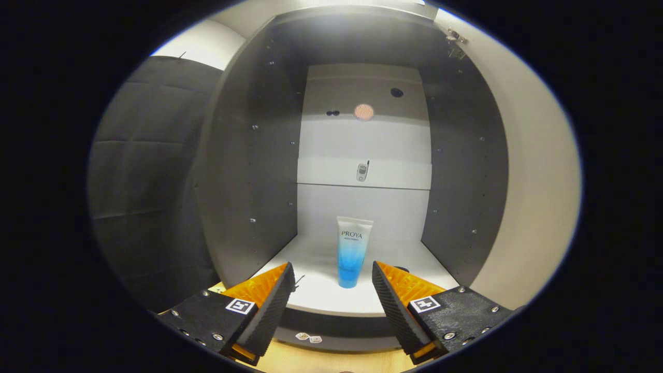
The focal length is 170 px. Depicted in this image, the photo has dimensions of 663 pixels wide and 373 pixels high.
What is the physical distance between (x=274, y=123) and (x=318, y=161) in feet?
0.526

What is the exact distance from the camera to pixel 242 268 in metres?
0.198

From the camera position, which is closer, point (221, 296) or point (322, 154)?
point (221, 296)

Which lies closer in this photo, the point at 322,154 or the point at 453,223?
the point at 453,223

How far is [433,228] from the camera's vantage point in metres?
0.338

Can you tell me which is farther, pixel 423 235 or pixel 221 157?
pixel 423 235

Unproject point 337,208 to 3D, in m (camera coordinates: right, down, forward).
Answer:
(0.004, 0.042, 0.407)

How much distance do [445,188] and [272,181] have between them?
0.343m

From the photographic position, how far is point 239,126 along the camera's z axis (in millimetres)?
180

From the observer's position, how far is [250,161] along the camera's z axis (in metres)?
0.219

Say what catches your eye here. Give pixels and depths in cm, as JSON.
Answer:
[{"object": "cabinet", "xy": [363, 156], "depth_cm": 39.0}, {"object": "tube", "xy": [352, 252], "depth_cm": 20.9}]

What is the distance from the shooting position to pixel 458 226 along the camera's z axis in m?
0.238

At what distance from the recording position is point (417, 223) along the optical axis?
39.3cm

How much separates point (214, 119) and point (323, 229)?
364 mm

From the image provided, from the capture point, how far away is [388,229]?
0.403 meters

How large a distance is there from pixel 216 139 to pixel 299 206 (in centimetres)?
30.0

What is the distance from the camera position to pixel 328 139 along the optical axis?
0.398m

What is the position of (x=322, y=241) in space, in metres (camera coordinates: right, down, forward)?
(-0.033, 0.137, 0.403)
